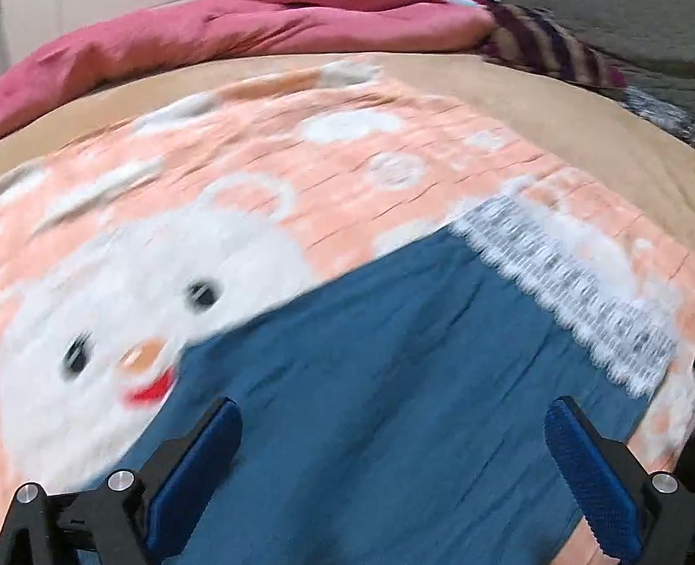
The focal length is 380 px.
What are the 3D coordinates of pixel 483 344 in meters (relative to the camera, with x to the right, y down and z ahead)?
(0.086, 0.039, 0.231)

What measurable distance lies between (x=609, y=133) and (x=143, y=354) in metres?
0.80

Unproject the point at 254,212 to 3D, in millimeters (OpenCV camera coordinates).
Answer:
(-87, -65, 345)

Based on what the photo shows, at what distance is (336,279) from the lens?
267 millimetres

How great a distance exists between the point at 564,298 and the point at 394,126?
32.7 cm

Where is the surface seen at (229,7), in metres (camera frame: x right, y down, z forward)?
(-0.363, -0.785, 0.850)

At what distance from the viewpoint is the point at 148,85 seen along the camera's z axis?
667 mm

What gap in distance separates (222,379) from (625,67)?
4.578ft

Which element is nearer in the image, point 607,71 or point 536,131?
point 536,131

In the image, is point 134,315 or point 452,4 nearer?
point 134,315

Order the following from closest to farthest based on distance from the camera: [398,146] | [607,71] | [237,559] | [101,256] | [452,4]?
1. [237,559]
2. [101,256]
3. [398,146]
4. [607,71]
5. [452,4]

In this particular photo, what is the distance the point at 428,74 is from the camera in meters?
0.69

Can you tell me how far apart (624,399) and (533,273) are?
0.384 ft

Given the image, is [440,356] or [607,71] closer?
[440,356]

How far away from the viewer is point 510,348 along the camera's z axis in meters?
0.23

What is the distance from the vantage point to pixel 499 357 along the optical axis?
223 millimetres

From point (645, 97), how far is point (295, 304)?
1181 millimetres

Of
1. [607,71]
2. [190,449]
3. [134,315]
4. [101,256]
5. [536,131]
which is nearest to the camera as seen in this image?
[190,449]

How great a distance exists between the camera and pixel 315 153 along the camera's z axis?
41.7cm

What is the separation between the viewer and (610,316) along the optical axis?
23.1 centimetres

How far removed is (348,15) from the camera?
793 mm

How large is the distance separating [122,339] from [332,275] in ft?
0.55

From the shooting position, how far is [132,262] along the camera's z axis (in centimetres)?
29.7
